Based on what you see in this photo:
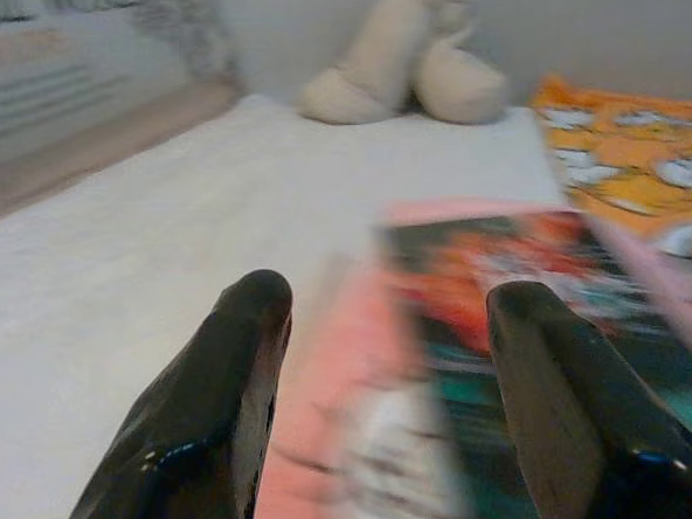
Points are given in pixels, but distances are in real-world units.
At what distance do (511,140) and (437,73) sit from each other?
243mm

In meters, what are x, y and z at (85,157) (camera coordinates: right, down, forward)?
(-0.461, -0.181, 0.836)

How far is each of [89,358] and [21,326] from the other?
95mm

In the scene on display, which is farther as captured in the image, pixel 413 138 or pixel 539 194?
pixel 413 138

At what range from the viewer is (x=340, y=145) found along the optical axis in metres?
0.858

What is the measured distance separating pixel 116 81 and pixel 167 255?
57.3cm

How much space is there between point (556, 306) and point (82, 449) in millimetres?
364

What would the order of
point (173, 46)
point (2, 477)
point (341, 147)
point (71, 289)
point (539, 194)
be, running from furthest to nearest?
point (173, 46)
point (341, 147)
point (539, 194)
point (71, 289)
point (2, 477)

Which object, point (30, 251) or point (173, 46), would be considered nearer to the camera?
point (30, 251)

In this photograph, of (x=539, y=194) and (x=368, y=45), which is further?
(x=368, y=45)

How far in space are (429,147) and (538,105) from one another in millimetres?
336

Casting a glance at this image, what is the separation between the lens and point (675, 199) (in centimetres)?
62.1

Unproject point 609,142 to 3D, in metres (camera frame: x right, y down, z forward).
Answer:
(0.464, -0.207, 0.822)

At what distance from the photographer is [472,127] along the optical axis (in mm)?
921

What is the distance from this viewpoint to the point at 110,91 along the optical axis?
3.045ft

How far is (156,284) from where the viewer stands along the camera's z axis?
0.509 m

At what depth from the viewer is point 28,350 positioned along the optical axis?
425mm

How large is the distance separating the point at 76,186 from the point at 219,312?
781 millimetres

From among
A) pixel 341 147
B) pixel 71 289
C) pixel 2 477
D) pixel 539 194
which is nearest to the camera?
pixel 2 477

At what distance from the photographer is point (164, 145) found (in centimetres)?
87.4

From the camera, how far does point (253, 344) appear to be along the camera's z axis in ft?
0.240

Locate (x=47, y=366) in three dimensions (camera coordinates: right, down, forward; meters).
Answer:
(-0.256, 0.092, 0.408)

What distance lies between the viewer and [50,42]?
812 mm
